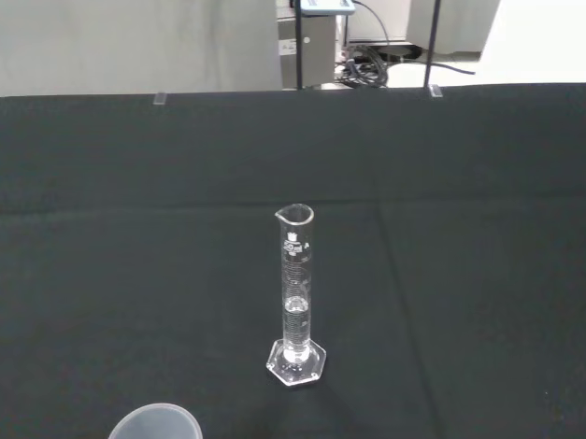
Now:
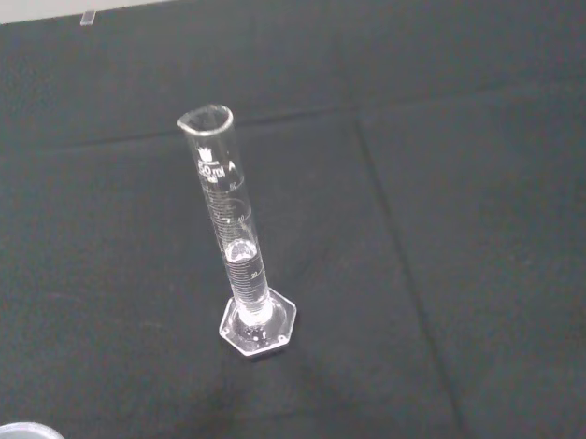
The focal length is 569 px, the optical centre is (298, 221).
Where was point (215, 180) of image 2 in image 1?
[294, 254]
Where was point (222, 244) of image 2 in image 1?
[285, 298]
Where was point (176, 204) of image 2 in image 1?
[233, 262]
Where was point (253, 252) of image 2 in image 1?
[305, 307]
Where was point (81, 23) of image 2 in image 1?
[155, 103]
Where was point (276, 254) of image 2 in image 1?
[311, 310]
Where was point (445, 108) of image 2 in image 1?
[448, 211]
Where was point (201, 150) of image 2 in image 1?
[289, 234]
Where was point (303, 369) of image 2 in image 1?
[329, 399]
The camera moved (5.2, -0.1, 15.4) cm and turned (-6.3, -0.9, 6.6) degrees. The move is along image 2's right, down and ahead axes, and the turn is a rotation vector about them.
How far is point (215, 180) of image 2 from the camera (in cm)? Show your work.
Same point in image 1: (294, 254)
Lens distortion: small
Without the rotation = (294, 254) rotated by (6.3, 0.9, -6.6) degrees = (303, 191)
Disparity in x = 303 − 215 = 88 px
Pixels from centre = 303 − 298 = 5 px
Depth = (focal length × move right − pixels from centre × move ahead) ÷ disparity = (569 × 5.2 − 5 × 15.4) ÷ 88 = (2958.8 − 77) ÷ 88 = 2881.8 ÷ 88 = 32.7 cm
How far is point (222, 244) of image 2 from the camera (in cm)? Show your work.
Same point in image 1: (285, 298)
Lens distortion: small
Without the rotation = (285, 298) rotated by (6.3, 0.9, -6.6) degrees = (299, 236)
Disparity in x = 299 − 222 = 77 px
Pixels from centre = 299 − 298 = 1 px
Depth = (focal length × move right − pixels from centre × move ahead) ÷ disparity = (569 × 5.2 − 1 × 15.4) ÷ 77 = (2958.8 − 15.4) ÷ 77 = 2943.4 ÷ 77 = 38.2 cm
